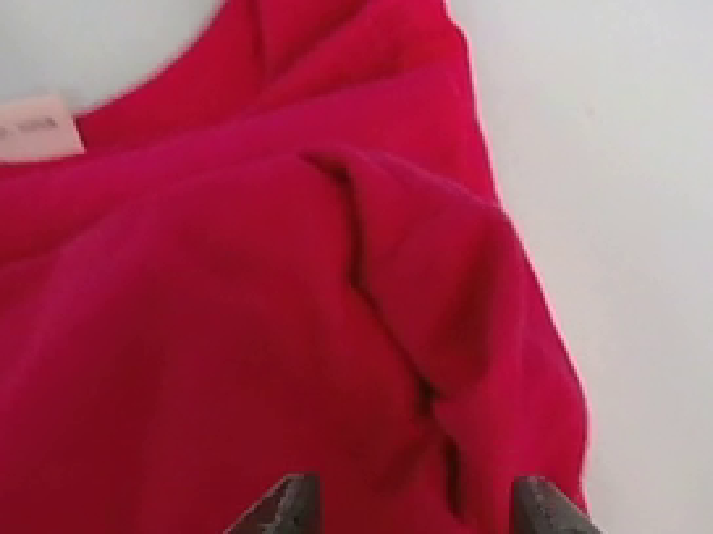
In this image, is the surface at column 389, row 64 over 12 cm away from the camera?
Yep
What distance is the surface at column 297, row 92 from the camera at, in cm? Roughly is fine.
25 cm
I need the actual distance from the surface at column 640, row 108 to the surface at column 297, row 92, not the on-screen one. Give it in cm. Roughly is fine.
9 cm
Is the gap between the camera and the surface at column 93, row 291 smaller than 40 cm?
Yep
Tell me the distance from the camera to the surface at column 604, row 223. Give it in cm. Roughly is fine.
27 cm
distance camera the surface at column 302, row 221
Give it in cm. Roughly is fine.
18 cm
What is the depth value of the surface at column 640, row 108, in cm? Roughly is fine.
28 cm
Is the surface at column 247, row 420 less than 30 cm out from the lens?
Yep
